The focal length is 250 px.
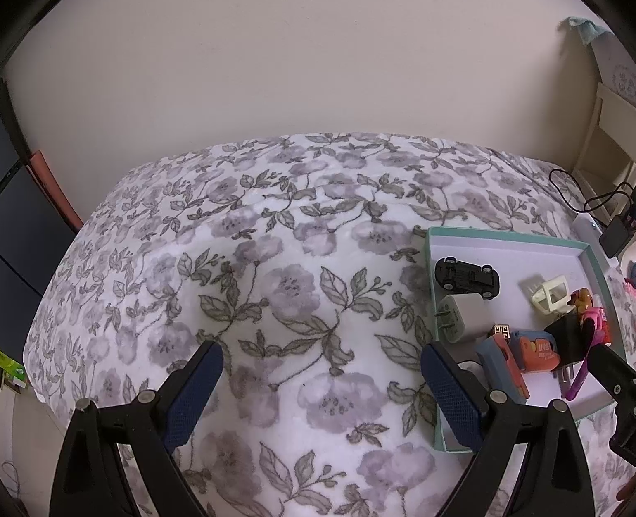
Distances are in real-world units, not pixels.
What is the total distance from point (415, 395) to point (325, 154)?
41.5cm

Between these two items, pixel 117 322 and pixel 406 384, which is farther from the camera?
pixel 117 322

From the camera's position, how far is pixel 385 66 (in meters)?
0.391

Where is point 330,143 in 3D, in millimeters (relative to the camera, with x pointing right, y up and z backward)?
(24, 231, -473)

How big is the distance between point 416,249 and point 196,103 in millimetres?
619

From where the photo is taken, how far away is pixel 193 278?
31.0cm

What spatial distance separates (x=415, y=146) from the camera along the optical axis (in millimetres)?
433

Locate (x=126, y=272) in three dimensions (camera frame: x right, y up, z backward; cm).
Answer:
(-32.6, -1.8, -34.1)

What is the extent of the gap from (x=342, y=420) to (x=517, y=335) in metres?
0.180

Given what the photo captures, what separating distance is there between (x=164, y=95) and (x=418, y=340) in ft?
2.555

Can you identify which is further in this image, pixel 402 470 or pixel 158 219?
pixel 158 219

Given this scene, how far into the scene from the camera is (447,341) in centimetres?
21.3

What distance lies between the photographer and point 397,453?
6.35 inches

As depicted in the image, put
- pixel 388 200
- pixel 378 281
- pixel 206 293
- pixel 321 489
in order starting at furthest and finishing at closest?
1. pixel 388 200
2. pixel 206 293
3. pixel 378 281
4. pixel 321 489

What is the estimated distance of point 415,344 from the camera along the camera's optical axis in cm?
22.2

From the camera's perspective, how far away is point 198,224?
38.0 cm

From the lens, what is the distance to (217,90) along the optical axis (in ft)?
1.575
